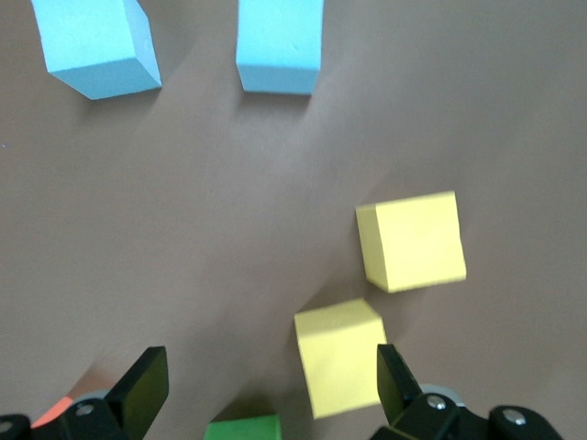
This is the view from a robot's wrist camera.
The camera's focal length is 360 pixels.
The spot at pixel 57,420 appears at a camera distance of 100 mm.
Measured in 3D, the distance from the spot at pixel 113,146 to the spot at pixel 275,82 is 148 mm.
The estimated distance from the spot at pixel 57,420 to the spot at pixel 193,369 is 223 mm.
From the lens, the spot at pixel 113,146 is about 300 mm away.
